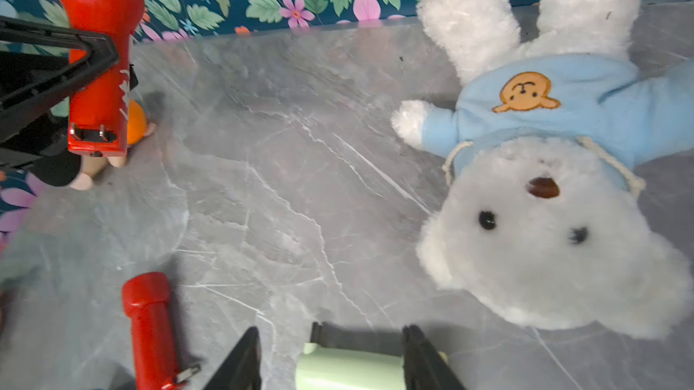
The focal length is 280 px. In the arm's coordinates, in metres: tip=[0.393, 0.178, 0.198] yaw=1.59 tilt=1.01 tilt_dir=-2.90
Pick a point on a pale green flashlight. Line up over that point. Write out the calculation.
Pale green flashlight: pixel (348, 375)
Spot straight below the gripper: (396, 347)
Offset right in the picture ~ -0.035 m
Offset up in the picture ~ -0.018 m
Picture right, in the arm's axes = (cos(yaw), sin(yaw)) = (cos(1.59), sin(1.59)) = (-0.019, 1.000)
Picture up, in the arm's axes = (-sin(yaw), cos(yaw)) = (-1.000, -0.019)
Move = offset right * picture right + offset up * picture up = -0.035 * (-0.019, 1.000) + (-0.018) * (-1.000, -0.019) = (0.019, -0.035) m
Goal = tip + move = (0.393, 0.178) + (0.019, -0.035) = (0.412, 0.143) m
Length of the move = sqrt(0.019**2 + (-0.035)**2) = 0.040 m
Lined up before the move (within 0.02 m)? 0.040 >= 0.02, so no
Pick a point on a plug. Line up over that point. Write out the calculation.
Plug: pixel (93, 134)
Spot straight below the gripper: (396, 347)
Offset right in the picture ~ -0.145 m
Offset up in the picture ~ 0.104 m
Picture right, in the arm's axes = (cos(yaw), sin(yaw)) = (cos(1.59), sin(1.59)) = (-0.019, 1.000)
Picture up, in the arm's axes = (-sin(yaw), cos(yaw)) = (-1.000, -0.019)
Move = offset right * picture right + offset up * picture up = -0.145 * (-0.019, 1.000) + 0.104 * (-1.000, -0.019) = (-0.101, -0.147) m
Goal = tip + move = (0.393, 0.178) + (-0.101, -0.147) = (0.292, 0.031) m
Length of the move = sqrt((-0.101)**2 + (-0.147)**2) = 0.178 m
Lined up before the move (within 0.02 m)? 0.178 >= 0.02, so no
